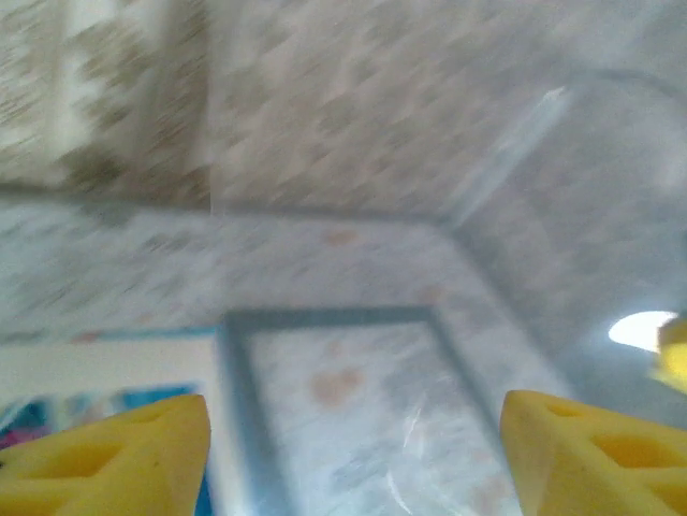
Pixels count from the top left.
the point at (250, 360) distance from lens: 43.5 centimeters.
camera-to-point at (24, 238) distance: 39.7 centimeters.
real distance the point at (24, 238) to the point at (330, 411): 34.7 centimeters.
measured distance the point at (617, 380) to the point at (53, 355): 81.8 centimeters.
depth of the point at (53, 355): 34.0 centimeters.
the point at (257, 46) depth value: 45.3 centimeters.
